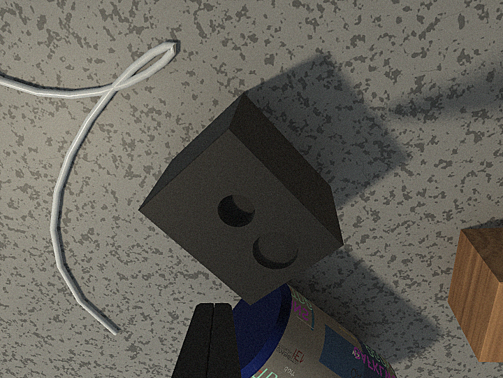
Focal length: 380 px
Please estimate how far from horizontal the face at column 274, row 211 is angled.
0 degrees.
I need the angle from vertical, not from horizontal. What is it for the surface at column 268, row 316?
0 degrees.
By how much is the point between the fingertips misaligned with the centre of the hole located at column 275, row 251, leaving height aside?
2.4 centimetres.
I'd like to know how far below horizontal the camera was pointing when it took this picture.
62 degrees.
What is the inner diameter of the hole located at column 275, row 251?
2.3 centimetres.
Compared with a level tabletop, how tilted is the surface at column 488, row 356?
0 degrees.
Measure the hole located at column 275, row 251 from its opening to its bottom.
0.4 centimetres.
